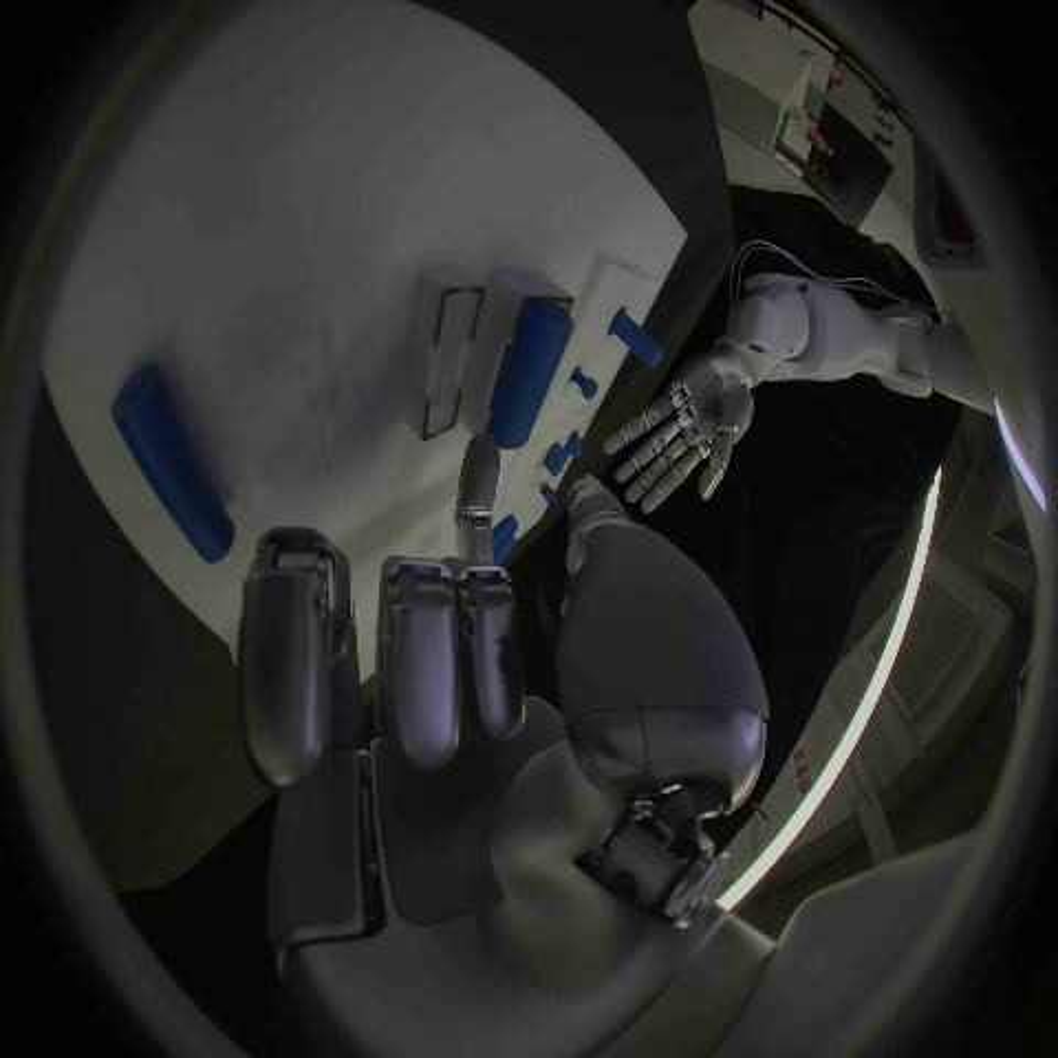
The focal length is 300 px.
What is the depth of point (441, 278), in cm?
8.2
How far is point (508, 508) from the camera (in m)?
0.316
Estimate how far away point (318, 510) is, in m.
0.106
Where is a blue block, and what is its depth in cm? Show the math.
Location: (530, 364)
Edges: (500, 364), (550, 381)
Size in pixels = √((550 − 500)² + (381 − 364)²) = 53 px
True size ≈ 2.2 cm
Depth = focal length × true size / size in pixels = 300 × 2.2 / 53 = 12.5 cm
